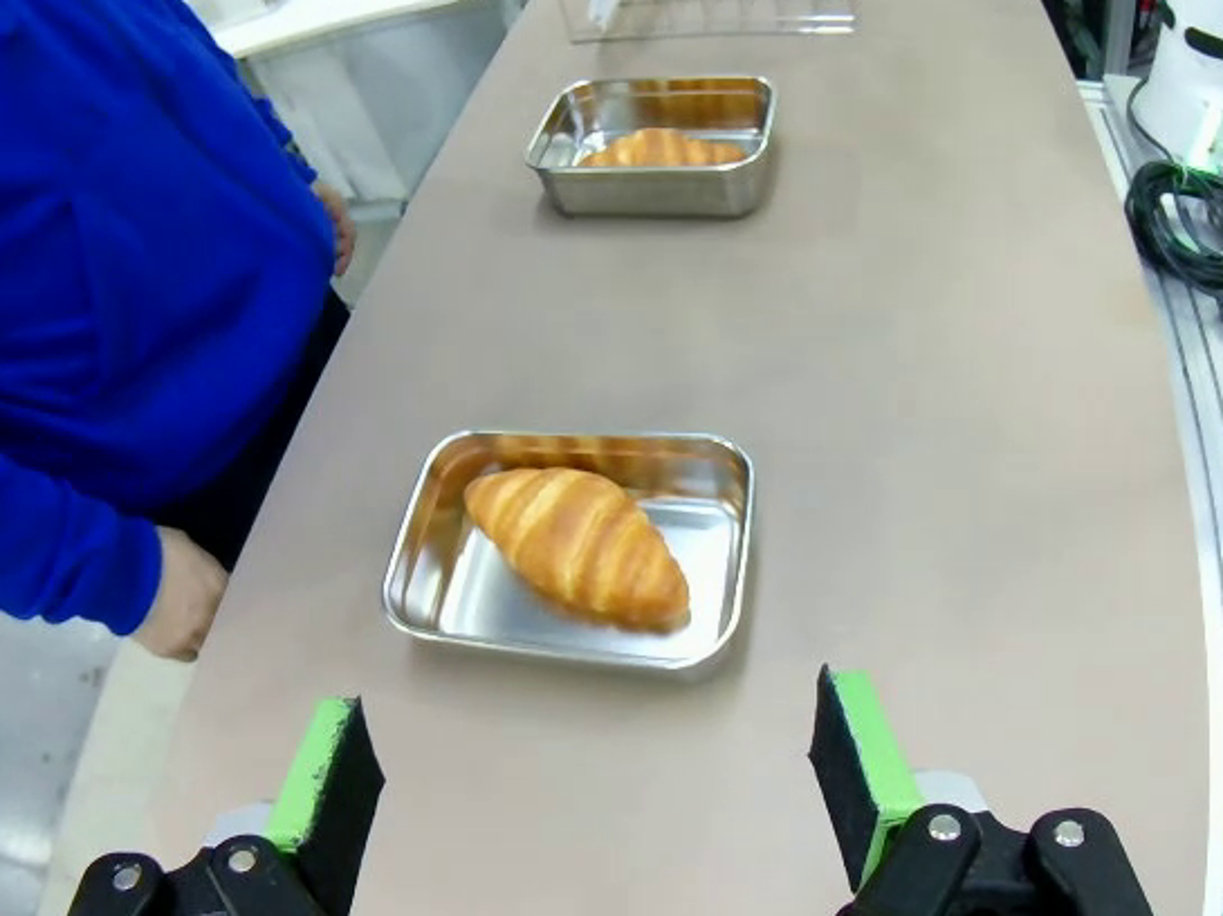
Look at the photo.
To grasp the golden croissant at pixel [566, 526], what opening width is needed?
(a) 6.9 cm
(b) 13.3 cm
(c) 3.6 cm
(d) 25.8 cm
a
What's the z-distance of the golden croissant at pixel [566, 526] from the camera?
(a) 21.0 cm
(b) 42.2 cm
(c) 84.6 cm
b
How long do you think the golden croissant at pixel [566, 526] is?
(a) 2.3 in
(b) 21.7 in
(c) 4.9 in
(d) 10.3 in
c
